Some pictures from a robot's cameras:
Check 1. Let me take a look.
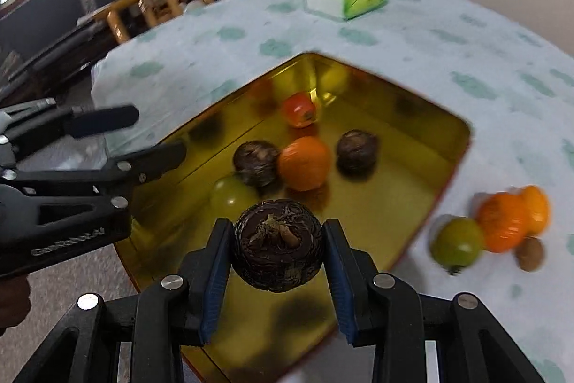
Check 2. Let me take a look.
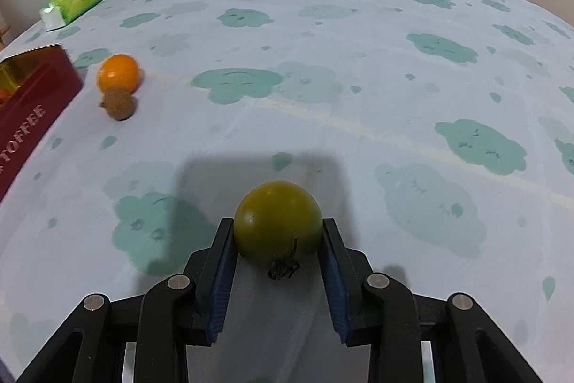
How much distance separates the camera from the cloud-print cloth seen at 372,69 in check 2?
20.7 centimetres or so.
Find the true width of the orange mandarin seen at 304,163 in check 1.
Just about 3.8 centimetres.
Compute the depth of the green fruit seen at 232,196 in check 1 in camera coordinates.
The depth is 19.1 centimetres.
